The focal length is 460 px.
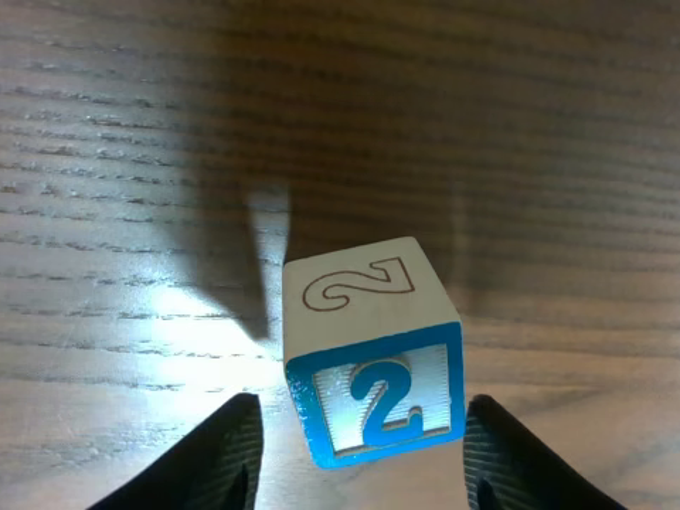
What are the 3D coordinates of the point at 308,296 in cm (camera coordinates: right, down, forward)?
(-0.6, 0.8, 8.6)

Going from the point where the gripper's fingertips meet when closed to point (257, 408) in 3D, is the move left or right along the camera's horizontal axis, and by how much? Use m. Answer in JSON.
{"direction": "left", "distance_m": 0.020}

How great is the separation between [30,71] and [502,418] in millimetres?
99

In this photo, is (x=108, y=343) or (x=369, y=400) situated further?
(x=108, y=343)

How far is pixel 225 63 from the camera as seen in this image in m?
0.079

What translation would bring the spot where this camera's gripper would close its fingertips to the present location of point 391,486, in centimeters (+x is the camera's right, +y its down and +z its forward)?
(1.3, 3.9, 4.7)

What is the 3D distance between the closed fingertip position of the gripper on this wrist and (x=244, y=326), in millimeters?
32

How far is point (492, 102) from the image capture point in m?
0.087

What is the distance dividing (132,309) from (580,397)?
0.124 meters

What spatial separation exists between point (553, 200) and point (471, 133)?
26mm

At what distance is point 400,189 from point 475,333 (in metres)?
0.045

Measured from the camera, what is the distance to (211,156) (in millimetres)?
87

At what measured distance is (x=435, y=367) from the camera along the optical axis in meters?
0.077

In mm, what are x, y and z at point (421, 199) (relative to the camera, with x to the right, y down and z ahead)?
(17, -12, 96)

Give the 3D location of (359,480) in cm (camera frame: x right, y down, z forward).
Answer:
(0.6, 6.9, 13.9)

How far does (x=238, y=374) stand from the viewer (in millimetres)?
113

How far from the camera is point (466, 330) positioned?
115mm

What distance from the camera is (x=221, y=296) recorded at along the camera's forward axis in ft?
0.335

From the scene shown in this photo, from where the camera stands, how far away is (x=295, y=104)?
8.4 cm

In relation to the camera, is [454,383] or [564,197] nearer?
[454,383]

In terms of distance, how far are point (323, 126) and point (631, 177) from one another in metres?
0.069

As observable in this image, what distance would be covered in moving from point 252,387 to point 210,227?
45mm

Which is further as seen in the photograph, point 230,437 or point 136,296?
point 136,296

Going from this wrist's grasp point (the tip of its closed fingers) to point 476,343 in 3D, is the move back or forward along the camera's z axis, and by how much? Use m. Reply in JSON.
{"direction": "forward", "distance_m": 0.022}

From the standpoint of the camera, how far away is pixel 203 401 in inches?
4.58
